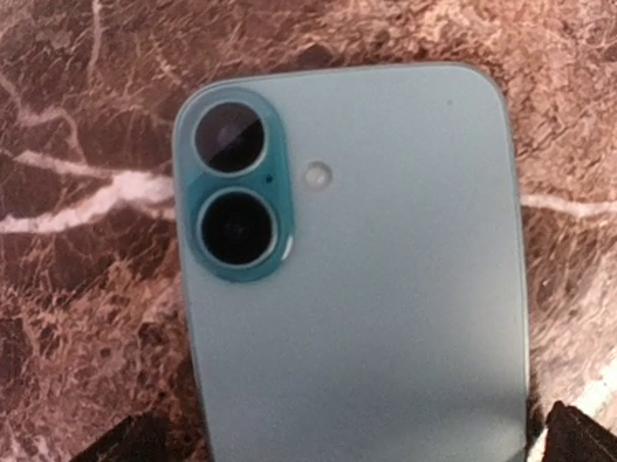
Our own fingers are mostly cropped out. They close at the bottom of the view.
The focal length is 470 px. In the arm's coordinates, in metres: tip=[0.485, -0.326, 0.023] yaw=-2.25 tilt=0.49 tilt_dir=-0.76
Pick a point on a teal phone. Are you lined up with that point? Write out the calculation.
Teal phone: pixel (351, 254)
Spot straight below the gripper: (354, 444)
Offset right in the picture ≈ 0.000 m
Offset up in the picture ≈ 0.043 m
Picture right, in the arm's axes = (cos(yaw), sin(yaw)) = (cos(-2.25), sin(-2.25)) = (-0.628, -0.778)
Picture up, in the arm's axes = (-sin(yaw), cos(yaw)) = (0.778, -0.628)
Move = offset right × picture right + offset up × picture up = 0.000 × (-0.628, -0.778) + 0.043 × (0.778, -0.628) = (0.033, -0.027) m
New position = tip + move = (0.485, -0.326) + (0.033, -0.027) = (0.518, -0.353) m
Distance to move = √(0.033² + (-0.027)²) = 0.043 m
Lined up (within 0.02 m)? 0.043 ≥ 0.02, so no
